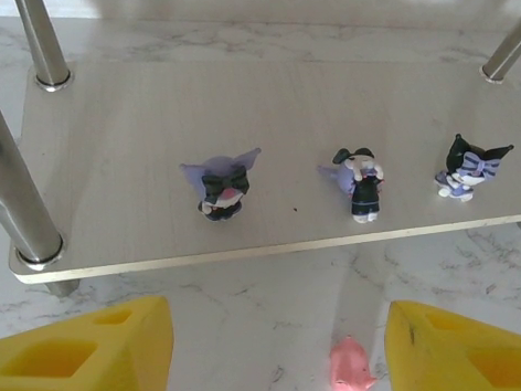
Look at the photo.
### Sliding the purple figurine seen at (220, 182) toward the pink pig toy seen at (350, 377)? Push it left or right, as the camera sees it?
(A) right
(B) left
A

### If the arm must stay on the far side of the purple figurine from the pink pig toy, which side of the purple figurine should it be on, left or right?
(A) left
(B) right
A

